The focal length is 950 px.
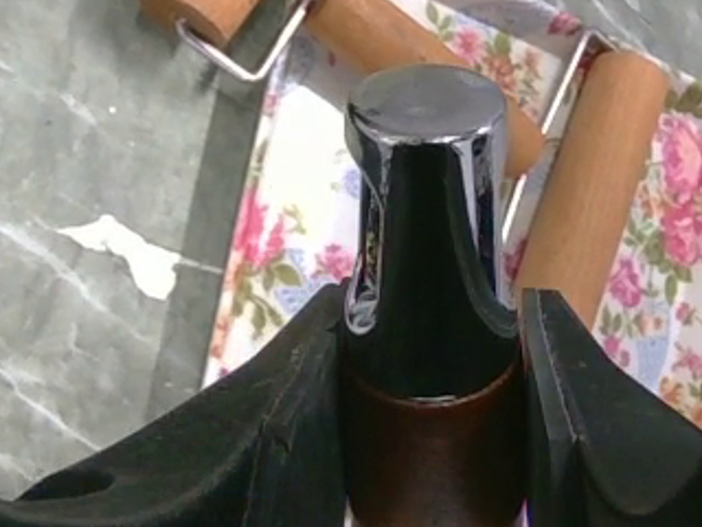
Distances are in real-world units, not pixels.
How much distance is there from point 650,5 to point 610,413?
12.75 inches

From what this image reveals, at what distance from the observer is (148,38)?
27.1cm

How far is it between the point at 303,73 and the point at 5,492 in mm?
140

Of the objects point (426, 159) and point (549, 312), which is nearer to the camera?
point (426, 159)

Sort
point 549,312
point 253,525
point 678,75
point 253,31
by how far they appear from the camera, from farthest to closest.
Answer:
1. point 678,75
2. point 253,31
3. point 549,312
4. point 253,525

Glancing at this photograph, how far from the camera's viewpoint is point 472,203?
97mm

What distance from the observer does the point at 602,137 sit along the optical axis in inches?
12.72

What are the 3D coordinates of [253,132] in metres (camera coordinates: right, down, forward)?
(-0.028, -0.039, 0.287)

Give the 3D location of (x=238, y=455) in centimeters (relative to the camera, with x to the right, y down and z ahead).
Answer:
(-0.9, 1.6, 8.6)

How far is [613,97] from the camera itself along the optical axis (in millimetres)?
328

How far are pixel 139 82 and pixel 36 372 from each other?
0.267 feet

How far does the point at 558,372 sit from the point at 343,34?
0.188m

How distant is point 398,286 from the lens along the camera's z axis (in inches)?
4.06

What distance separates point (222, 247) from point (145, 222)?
0.91 inches

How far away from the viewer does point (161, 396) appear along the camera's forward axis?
10.82 inches

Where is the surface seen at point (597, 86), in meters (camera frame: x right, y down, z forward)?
(0.089, -0.064, 0.332)

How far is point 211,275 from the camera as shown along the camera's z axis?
282mm

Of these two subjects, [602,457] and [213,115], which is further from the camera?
[213,115]

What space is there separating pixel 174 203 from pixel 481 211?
0.188m

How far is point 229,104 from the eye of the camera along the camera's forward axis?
11.17 inches

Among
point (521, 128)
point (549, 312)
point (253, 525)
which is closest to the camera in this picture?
point (253, 525)

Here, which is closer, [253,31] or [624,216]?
[253,31]

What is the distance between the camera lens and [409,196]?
0.314 ft
